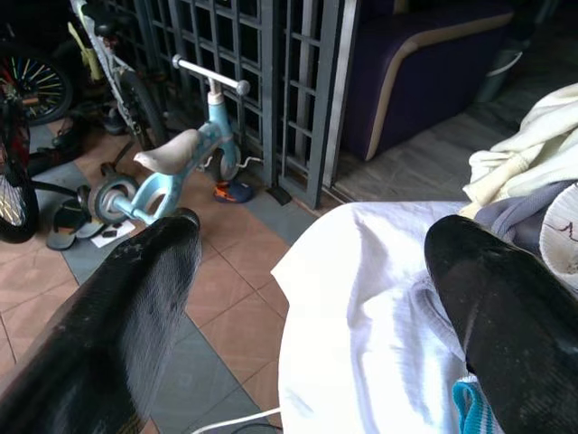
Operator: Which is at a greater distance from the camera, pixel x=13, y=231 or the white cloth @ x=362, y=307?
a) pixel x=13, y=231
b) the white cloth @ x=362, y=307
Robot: a)
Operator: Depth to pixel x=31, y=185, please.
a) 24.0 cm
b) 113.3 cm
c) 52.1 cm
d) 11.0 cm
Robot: b)
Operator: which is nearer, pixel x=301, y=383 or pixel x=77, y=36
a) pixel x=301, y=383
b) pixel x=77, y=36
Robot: a)
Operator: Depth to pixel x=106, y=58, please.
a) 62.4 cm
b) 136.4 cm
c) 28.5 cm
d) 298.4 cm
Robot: b)
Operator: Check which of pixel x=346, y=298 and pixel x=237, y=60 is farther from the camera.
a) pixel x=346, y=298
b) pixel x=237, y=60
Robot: b)
